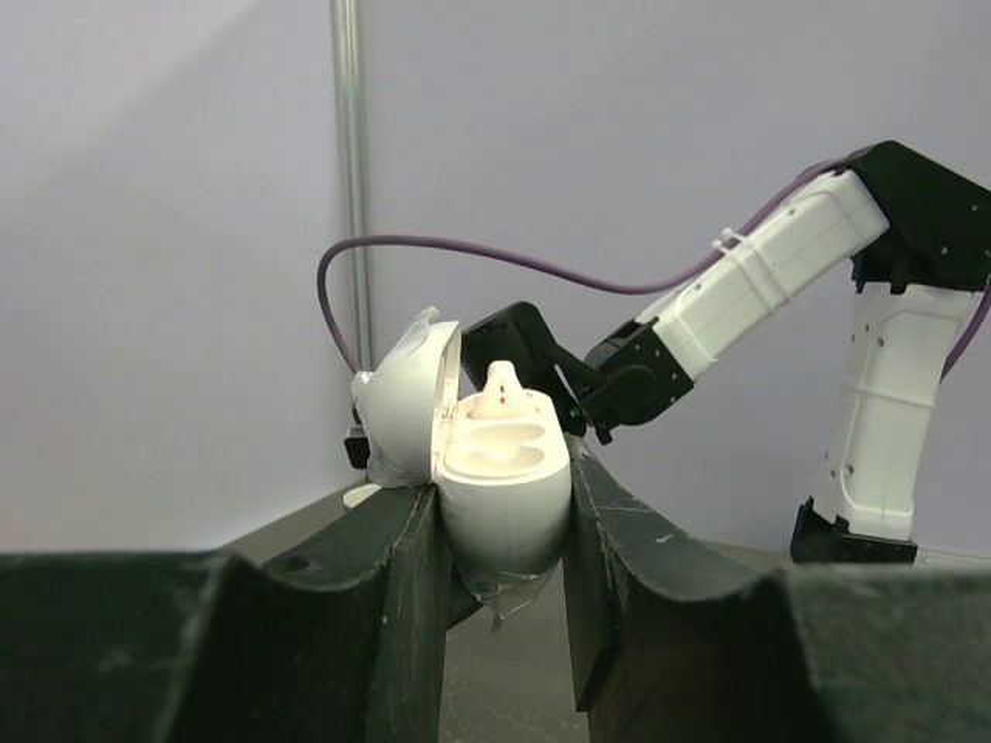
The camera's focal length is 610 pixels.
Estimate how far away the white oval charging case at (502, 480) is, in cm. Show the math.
True size ~ 4.6 cm
Edge pixels: (412, 347), (556, 560)
Size in pixels = sqrt((556 - 412)**2 + (560 - 347)**2) = 257 px
Depth = focal length * true size / size in pixels = 610 * 4.6 / 257 = 10.9 cm
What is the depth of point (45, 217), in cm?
63.0
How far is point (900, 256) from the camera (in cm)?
42.9
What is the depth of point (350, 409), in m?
1.08
